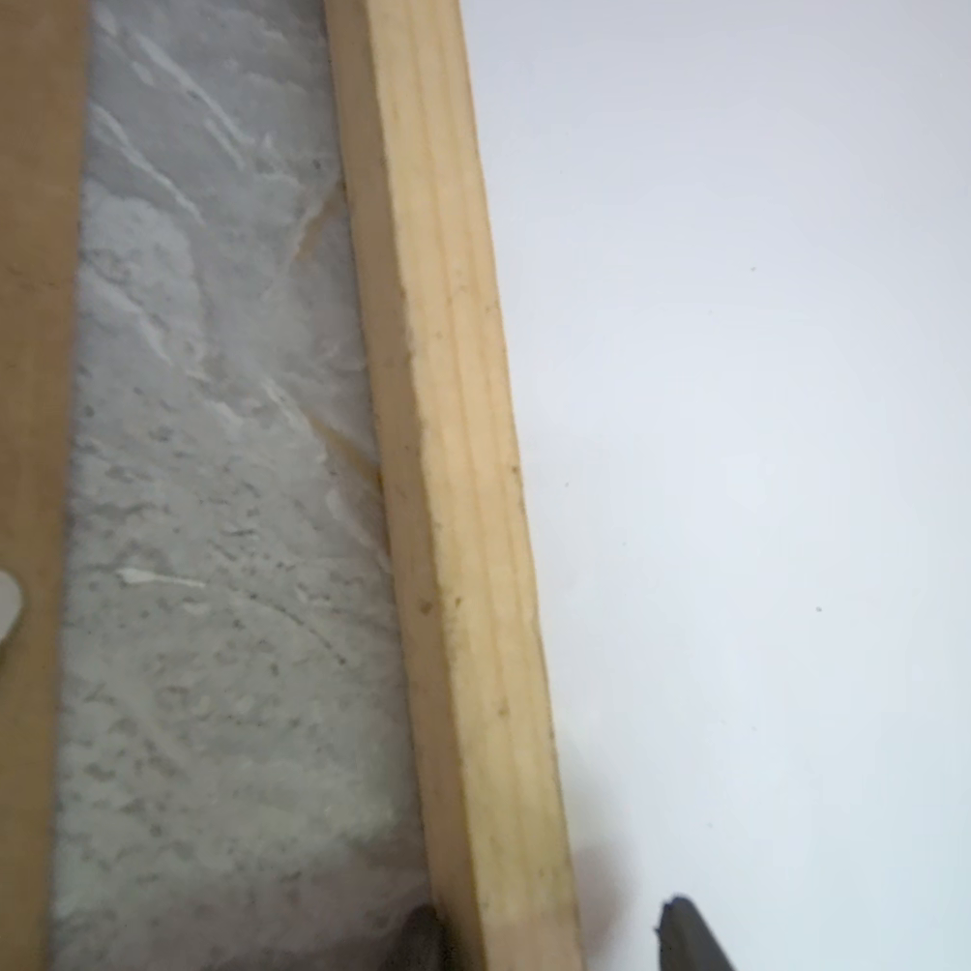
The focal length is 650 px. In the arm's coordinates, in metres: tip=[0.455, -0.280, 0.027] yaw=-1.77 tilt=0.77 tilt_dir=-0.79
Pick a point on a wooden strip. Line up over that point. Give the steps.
Wooden strip: at (497, 845)
Going straight down, the gripper lands at: (548, 940)
Error right in the image ≈ -0.012 m
Error up in the image ≈ 0.016 m
Image right, in the arm's axes = (cos(yaw), sin(yaw)) = (cos(-1.77), sin(-1.77)) = (-0.198, -0.980)
Image up, in the arm's axes = (-sin(yaw), cos(yaw)) = (0.980, -0.198)
Move = error right * image right + error up * image up = -0.012 * (-0.198, -0.980) + 0.016 * (0.980, -0.198) = (0.018, 0.009) m
New position = tip + move = (0.455, -0.280) + (0.018, 0.009) = (0.473, -0.271) m
Distance to move = sqrt(0.018^2 + 0.009^2) = 0.02012 m
Already lined up (within 0.02 m)? 0.02012 >= 0.02, so no
